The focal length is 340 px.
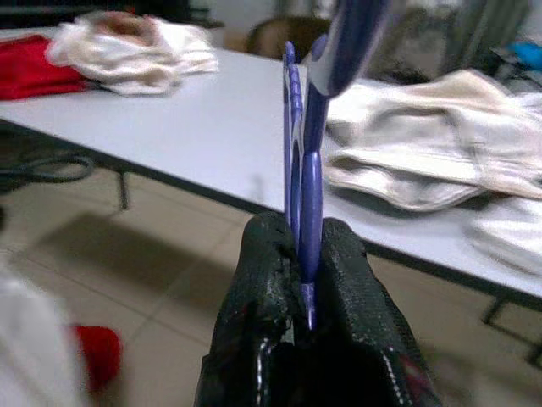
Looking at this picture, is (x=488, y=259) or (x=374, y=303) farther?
(x=488, y=259)

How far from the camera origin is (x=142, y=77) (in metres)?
0.582

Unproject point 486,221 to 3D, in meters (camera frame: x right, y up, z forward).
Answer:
(0.197, -0.020, 0.311)

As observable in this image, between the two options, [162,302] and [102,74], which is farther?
[162,302]

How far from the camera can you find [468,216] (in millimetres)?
335

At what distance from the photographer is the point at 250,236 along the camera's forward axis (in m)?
0.075

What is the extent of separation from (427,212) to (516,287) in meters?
0.101

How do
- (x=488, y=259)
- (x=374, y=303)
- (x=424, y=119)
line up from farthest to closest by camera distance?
(x=424, y=119), (x=488, y=259), (x=374, y=303)

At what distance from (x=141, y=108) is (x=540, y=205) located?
1.679 feet

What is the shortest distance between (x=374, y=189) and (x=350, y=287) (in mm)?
275

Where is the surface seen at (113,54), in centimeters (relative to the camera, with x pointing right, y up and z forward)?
(-25.1, 23.4, 55.4)

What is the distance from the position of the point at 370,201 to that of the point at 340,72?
12.16 inches

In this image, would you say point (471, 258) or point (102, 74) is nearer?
point (471, 258)

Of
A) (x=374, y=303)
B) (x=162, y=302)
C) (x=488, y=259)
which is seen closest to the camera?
(x=374, y=303)

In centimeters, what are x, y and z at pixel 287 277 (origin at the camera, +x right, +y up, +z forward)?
(0.3, -1.5, 6.5)

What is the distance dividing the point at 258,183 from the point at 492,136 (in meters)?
0.242

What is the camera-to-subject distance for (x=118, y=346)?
0.909 meters

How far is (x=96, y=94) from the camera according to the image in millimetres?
553

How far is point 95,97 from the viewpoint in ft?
1.764

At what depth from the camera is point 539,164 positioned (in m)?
0.340

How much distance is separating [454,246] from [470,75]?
266mm

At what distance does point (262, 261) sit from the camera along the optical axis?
0.221ft

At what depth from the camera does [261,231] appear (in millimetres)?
75
